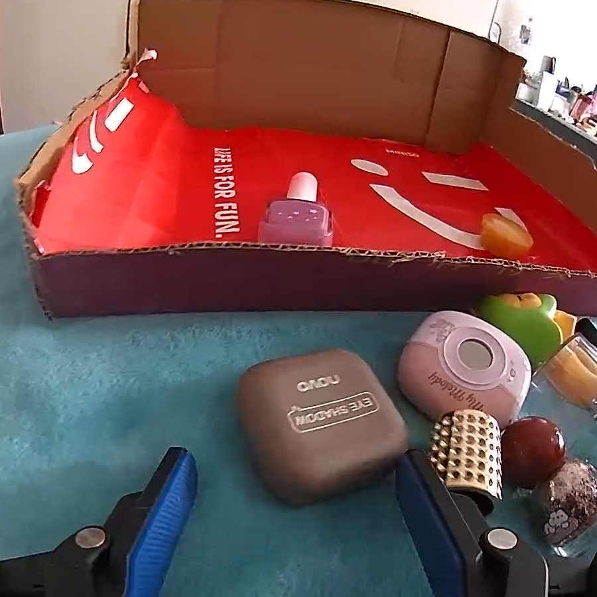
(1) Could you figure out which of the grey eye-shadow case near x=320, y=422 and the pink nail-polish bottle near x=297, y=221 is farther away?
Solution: the pink nail-polish bottle
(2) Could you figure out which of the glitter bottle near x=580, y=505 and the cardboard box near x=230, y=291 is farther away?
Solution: the cardboard box
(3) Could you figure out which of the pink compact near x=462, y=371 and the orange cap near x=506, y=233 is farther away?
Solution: the orange cap
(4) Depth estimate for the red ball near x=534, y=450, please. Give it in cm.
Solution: 12.1 cm
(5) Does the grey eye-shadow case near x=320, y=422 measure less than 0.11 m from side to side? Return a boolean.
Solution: true
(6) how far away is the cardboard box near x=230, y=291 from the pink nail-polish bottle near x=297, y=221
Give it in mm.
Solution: 57 mm
